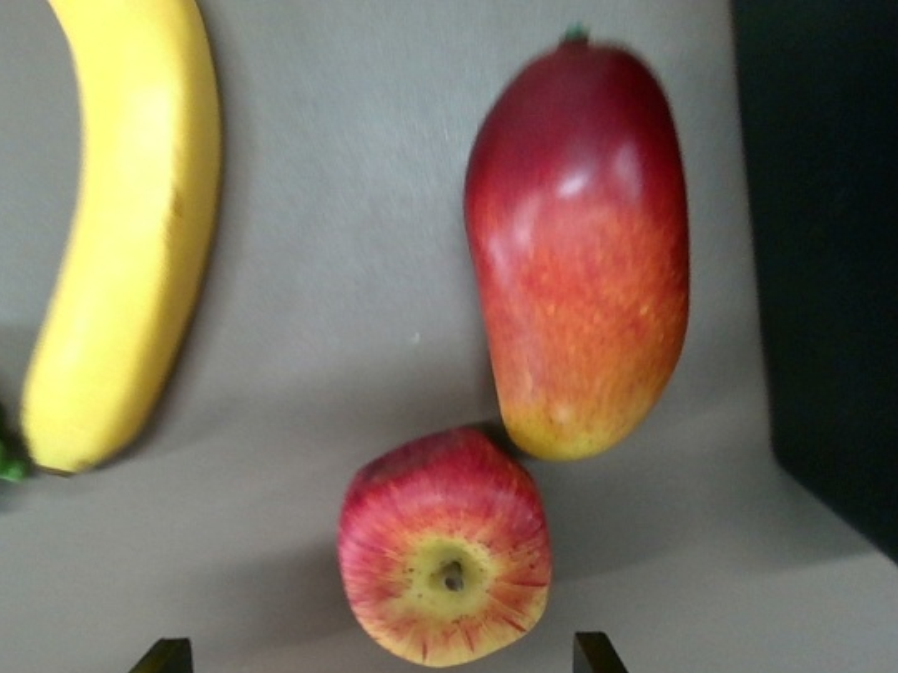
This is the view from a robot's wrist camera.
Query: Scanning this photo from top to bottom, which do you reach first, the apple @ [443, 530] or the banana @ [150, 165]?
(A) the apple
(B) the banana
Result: (B) the banana
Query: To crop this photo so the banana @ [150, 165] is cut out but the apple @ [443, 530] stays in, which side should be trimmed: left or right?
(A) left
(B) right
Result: (A) left
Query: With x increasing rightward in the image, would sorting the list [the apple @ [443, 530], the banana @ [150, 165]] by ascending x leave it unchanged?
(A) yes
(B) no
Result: (B) no
